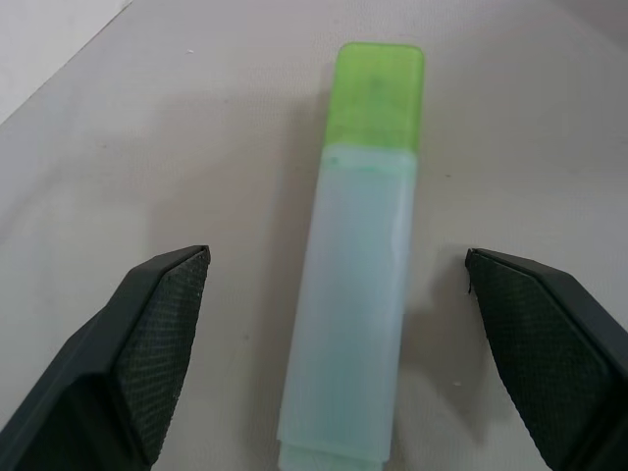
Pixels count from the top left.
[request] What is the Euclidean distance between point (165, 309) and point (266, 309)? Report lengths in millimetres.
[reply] 33
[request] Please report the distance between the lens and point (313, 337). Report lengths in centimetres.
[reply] 8
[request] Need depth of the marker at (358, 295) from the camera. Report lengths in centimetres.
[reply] 9
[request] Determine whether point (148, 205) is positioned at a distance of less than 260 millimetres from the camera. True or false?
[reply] True.
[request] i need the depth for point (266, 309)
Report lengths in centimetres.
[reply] 10
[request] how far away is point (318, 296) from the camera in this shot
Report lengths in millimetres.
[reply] 86
